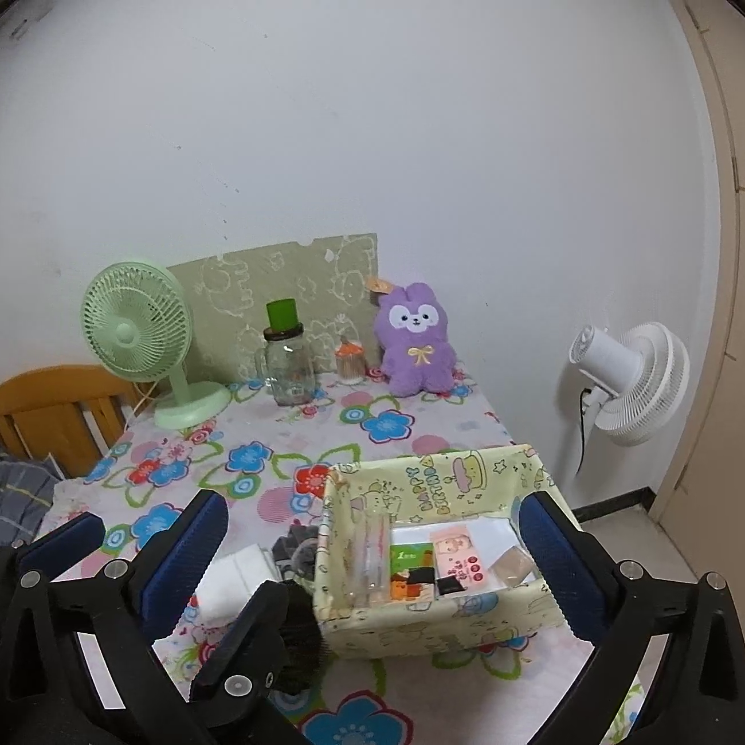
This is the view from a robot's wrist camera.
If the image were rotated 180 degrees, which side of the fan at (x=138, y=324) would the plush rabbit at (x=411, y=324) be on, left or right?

left

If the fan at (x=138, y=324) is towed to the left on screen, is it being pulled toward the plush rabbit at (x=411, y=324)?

no

